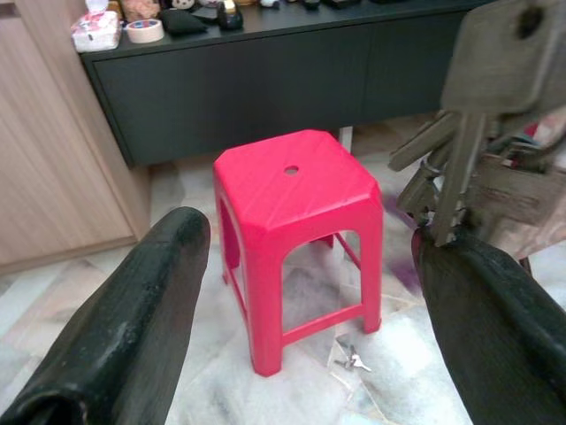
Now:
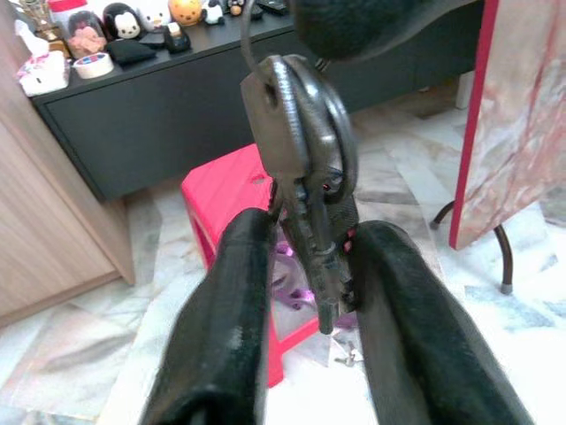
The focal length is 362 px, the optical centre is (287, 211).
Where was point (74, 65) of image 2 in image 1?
[126, 28]
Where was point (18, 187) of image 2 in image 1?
[55, 139]
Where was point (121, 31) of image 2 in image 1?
[176, 1]
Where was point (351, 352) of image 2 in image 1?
[352, 357]
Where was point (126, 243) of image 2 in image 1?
[146, 211]
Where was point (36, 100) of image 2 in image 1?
[85, 57]
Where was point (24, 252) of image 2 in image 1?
[50, 203]
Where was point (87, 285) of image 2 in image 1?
[104, 245]
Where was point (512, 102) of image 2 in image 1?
out of view
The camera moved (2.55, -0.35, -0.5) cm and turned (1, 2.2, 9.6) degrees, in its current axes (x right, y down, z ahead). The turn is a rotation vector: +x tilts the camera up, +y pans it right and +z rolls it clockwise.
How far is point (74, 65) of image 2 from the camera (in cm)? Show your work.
In image 1: (126, 28)
Lens distortion: small
Corrected for the turn = (126, 28) rotated by (-1, -2.2, -9.6) degrees = (82, 63)
Shift in x = 82 - 74 = 8 px, too small to triangulate
Estimated depth ≈ 91.3 cm
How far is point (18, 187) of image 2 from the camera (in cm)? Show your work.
In image 1: (55, 139)
Lens distortion: small
Corrected for the turn = (55, 139) rotated by (-1, -2.2, -9.6) degrees = (27, 185)
Shift in x = 27 - 18 = 9 px, too small to triangulate
Estimated depth ≈ 81.3 cm
